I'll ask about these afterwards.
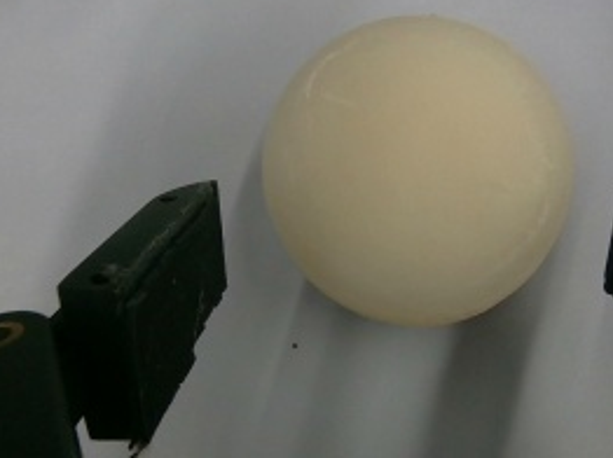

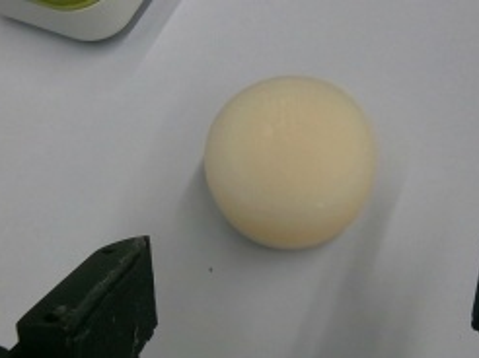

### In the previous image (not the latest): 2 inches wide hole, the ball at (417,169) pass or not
No.

